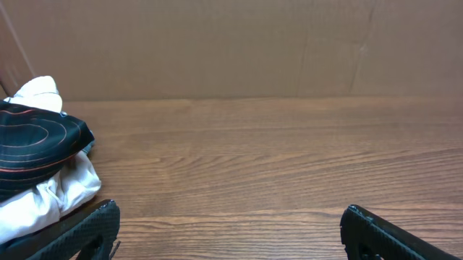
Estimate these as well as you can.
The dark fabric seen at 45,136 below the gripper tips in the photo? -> no
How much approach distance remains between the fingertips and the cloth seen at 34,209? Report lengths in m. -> 0.104 metres
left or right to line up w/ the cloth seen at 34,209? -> left
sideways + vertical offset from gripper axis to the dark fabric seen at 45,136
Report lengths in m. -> left by 0.198 metres; down by 0.042 metres
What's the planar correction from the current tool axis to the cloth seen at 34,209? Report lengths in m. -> left by 0.199 metres; down by 0.102 metres
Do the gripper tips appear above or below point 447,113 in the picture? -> below
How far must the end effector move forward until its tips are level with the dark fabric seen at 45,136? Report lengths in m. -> 0.148 metres
